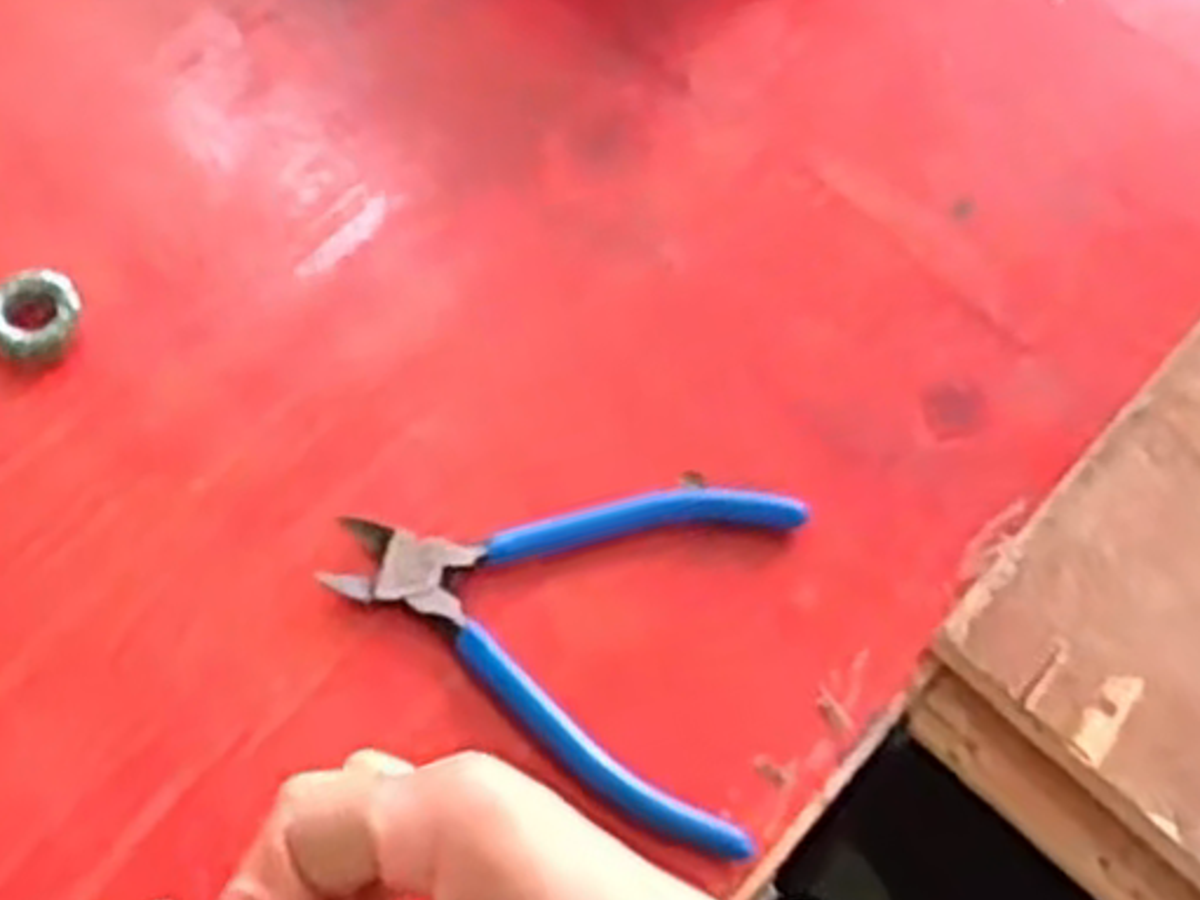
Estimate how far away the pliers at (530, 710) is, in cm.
51.0
